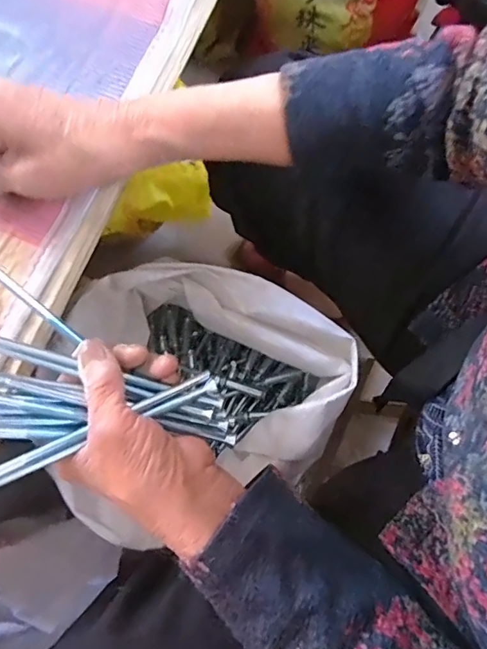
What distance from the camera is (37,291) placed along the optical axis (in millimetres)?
314

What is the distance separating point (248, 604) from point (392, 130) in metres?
0.284

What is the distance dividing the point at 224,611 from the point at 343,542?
0.095m

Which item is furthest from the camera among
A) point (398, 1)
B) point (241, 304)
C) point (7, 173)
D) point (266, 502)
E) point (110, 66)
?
point (398, 1)

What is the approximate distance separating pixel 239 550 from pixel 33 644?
0.374m

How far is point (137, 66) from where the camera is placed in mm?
350

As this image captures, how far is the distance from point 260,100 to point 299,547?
27.3cm

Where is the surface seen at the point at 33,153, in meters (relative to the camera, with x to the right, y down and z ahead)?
(-0.117, -0.095, 0.262)

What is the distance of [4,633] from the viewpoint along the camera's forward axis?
1.584 ft

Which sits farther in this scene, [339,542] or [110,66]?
[110,66]

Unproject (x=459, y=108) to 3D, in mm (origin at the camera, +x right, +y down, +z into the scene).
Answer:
(120, -120, 256)

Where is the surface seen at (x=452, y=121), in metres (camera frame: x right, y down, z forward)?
(0.119, -0.115, 0.262)

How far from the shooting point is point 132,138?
269mm

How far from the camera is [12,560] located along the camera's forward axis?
1.735 ft

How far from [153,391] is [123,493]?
0.067 meters

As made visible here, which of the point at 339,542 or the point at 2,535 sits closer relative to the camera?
the point at 339,542

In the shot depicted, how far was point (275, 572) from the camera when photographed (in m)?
0.272

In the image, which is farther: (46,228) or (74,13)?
(74,13)

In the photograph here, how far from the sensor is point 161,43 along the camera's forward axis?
35.5cm

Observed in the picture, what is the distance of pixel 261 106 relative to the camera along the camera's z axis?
10.91 inches

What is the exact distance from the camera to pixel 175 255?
2.722ft

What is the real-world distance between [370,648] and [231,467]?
190 millimetres

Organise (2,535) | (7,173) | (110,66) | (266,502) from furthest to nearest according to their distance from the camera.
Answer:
(2,535) → (110,66) → (266,502) → (7,173)
